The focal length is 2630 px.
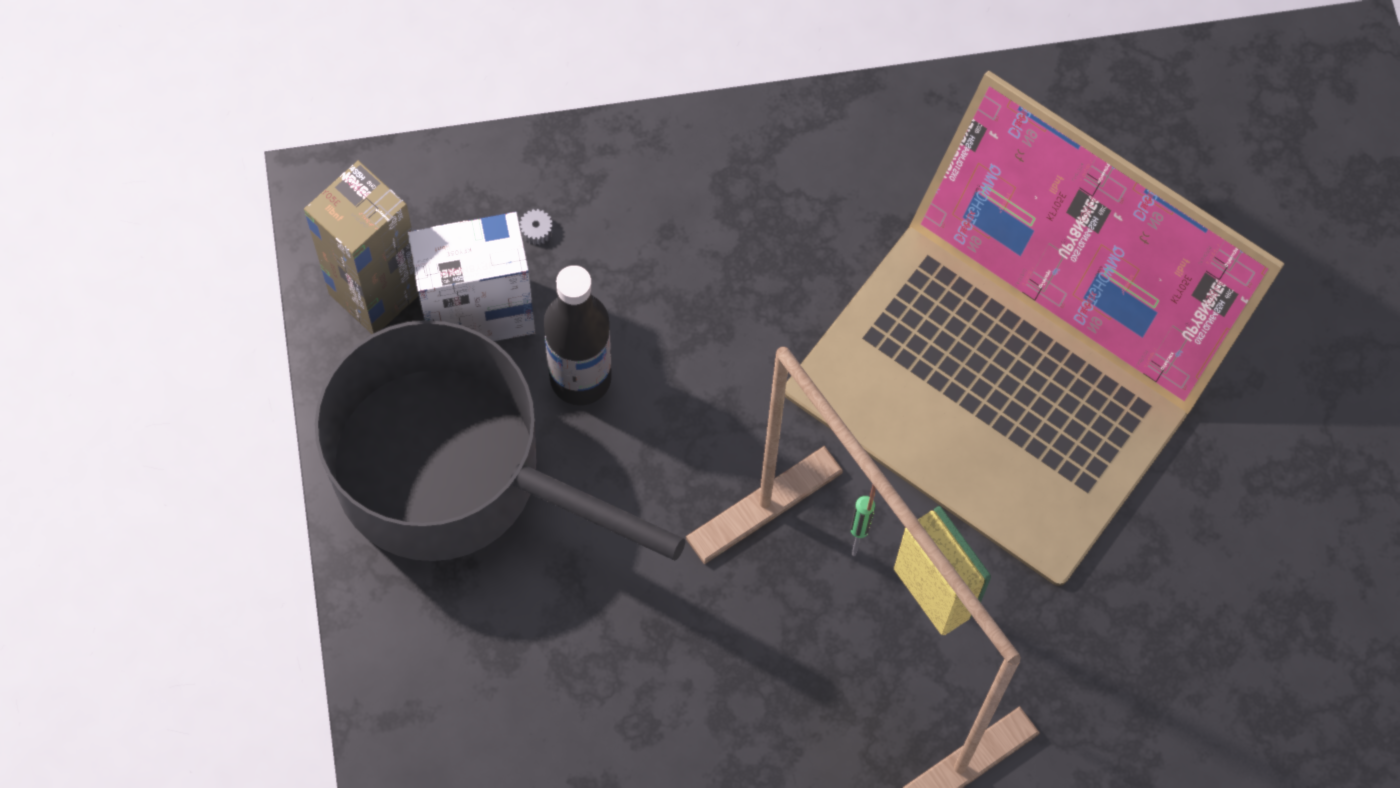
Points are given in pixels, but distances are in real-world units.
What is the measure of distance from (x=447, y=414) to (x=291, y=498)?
962 mm

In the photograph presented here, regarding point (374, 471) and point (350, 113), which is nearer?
point (374, 471)

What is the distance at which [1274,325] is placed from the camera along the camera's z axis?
2569 millimetres

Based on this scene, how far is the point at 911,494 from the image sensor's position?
98.44 inches

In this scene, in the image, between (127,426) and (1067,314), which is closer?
(1067,314)

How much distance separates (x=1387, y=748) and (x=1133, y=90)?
70.4 cm

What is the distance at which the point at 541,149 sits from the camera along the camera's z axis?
2.624 meters

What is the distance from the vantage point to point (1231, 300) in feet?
7.975

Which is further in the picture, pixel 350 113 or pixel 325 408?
pixel 350 113

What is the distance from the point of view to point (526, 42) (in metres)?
3.672

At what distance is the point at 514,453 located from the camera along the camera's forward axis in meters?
2.504

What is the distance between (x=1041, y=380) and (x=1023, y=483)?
107 millimetres

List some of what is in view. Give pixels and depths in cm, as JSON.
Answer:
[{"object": "sponge", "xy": [932, 579], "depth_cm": 211.1}, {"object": "bottle", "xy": [577, 340], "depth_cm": 238.6}]

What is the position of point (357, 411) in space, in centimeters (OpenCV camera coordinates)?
(-32.8, 1.7, 251.7)

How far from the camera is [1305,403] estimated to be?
8.333ft

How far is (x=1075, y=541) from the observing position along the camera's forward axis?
8.115 ft

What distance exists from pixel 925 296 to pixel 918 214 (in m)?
0.082

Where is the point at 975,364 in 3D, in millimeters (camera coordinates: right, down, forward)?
(266, -28, 2535)
